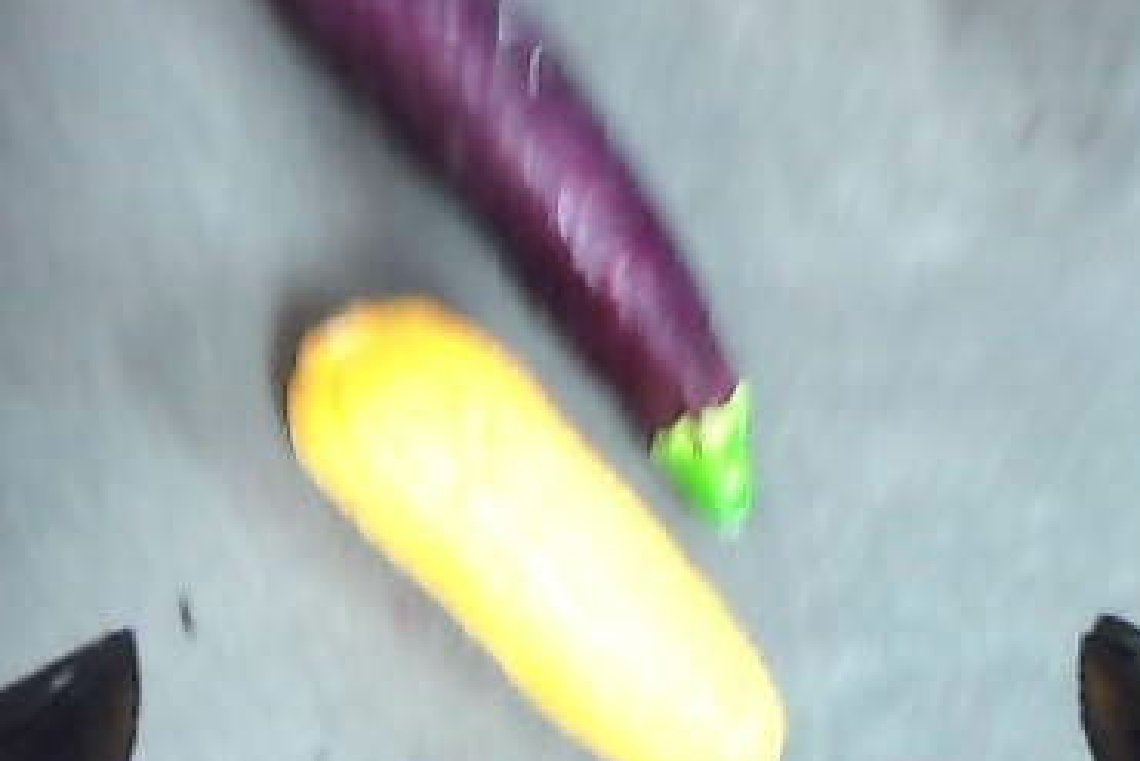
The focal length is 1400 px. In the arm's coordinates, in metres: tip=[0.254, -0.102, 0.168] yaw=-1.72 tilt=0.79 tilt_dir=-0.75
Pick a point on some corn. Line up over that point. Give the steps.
Corn: pixel (531, 546)
Going straight down, the gripper lands at: (205, 725)
Offset right in the image ≈ 0.048 m
Offset up in the image ≈ 0.031 m
Image right, in the arm's axes = (cos(yaw), sin(yaw)) = (cos(-1.72), sin(-1.72)) = (-0.149, -0.989)
Image up, in the arm's axes = (-sin(yaw), cos(yaw)) = (0.989, -0.149)
Move = offset right × image right + offset up × image up = 0.048 × (-0.149, -0.989) + 0.031 × (0.989, -0.149) = (0.024, -0.052) m
Goal = tip + move = (0.254, -0.102) + (0.024, -0.052) = (0.278, -0.154) m
Length of the move = √(0.024² + (-0.052)²) = 0.057 m
Lined up already (within 0.02 m)? 0.057 ≥ 0.02, so no
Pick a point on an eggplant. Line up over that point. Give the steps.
Eggplant: pixel (500, 137)
Going straight down, the gripper lands at: (205, 725)
Offset right in the image ≈ 0.041 m
Offset up in the image ≈ 0.114 m
Image right, in the arm's axes = (cos(yaw), sin(yaw)) = (cos(-1.72), sin(-1.72)) = (-0.149, -0.989)
Image up, in the arm's axes = (-sin(yaw), cos(yaw)) = (0.989, -0.149)
Move = offset right × image right + offset up × image up = 0.041 × (-0.149, -0.989) + 0.114 × (0.989, -0.149) = (0.107, -0.058) m
Goal = tip + move = (0.254, -0.102) + (0.107, -0.058) = (0.361, -0.160) m
Length of the move = √(0.107² + (-0.058)²) = 0.122 m
Lined up already (within 0.02 m)? 0.122 ≥ 0.02, so no
